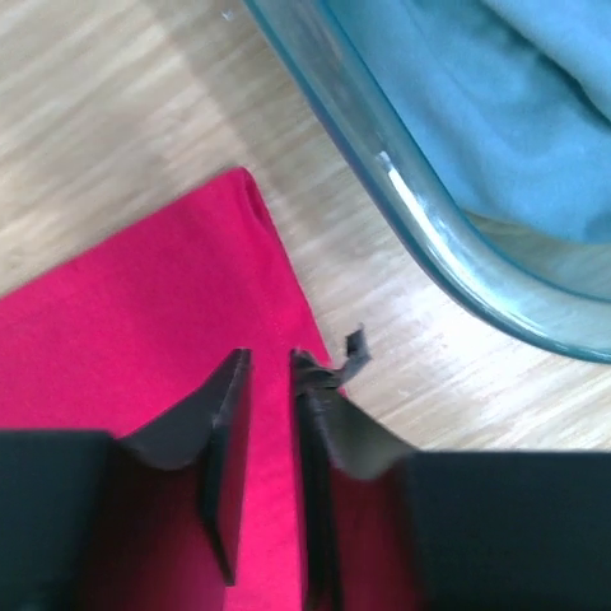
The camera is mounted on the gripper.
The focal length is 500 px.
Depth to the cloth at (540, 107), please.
15.1 cm.
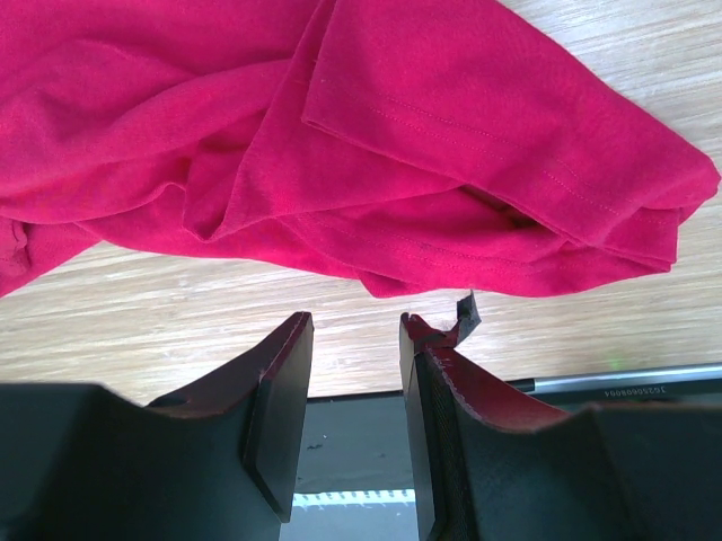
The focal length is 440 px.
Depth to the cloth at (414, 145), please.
18.0 cm.
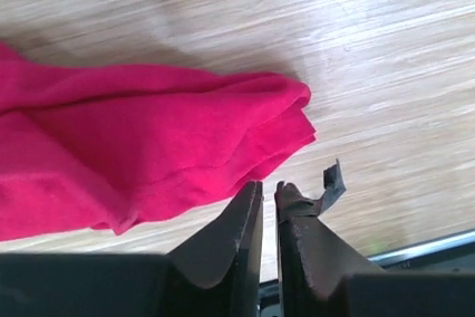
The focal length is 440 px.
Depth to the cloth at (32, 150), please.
18.7 cm.
